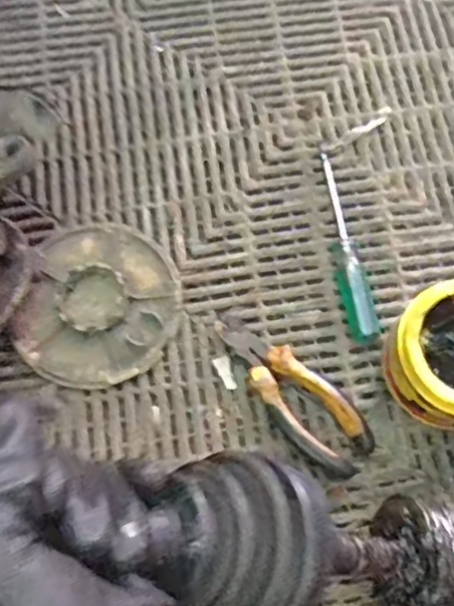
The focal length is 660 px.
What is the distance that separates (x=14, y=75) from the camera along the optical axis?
61.5 centimetres

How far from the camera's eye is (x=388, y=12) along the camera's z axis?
0.640 meters

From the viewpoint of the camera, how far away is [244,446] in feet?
1.682

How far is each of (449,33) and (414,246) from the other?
0.226 meters

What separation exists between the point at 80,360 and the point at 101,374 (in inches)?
0.83

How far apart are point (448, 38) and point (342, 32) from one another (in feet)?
0.331

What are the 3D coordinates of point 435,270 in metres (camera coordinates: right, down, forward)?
(0.178, -0.028, 0.559)

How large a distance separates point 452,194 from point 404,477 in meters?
0.251

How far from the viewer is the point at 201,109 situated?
60.6 cm

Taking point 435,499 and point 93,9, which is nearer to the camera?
point 435,499

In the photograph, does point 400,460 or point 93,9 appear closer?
point 400,460

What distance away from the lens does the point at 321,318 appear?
544mm

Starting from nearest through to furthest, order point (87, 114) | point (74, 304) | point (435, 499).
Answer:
point (435, 499), point (74, 304), point (87, 114)

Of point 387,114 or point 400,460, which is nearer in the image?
point 400,460

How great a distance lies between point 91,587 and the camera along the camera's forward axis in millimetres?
232

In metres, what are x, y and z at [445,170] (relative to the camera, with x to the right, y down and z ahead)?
(0.195, -0.117, 0.586)

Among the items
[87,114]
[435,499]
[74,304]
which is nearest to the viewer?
[435,499]

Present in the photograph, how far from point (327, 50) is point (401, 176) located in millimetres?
144

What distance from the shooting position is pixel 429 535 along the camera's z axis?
1.295ft

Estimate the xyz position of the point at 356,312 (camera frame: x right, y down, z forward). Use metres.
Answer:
(0.104, 0.008, 0.524)

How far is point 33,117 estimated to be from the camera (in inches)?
18.82

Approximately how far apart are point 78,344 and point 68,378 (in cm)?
2.9

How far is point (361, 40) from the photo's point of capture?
0.630 metres
